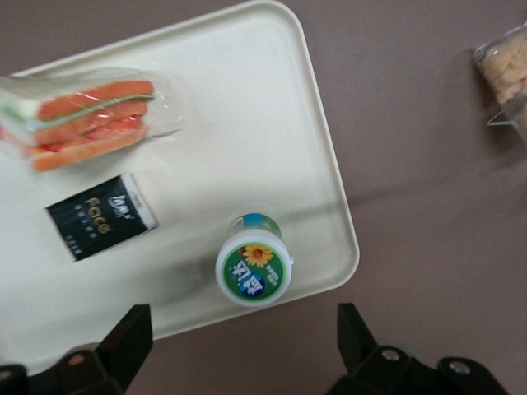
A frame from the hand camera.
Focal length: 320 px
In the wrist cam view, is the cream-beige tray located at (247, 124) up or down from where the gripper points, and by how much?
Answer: up 102 mm
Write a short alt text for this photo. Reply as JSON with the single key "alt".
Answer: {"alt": "A robot gripper above a table with several packaged items, some resting on a pale tray"}
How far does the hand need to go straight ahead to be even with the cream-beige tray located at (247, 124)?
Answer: 149 mm
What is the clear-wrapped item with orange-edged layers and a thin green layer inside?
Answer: a wrapped sandwich
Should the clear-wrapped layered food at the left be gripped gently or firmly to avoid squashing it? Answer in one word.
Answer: Gently
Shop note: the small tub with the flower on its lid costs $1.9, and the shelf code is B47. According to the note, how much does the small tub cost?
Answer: $1.9
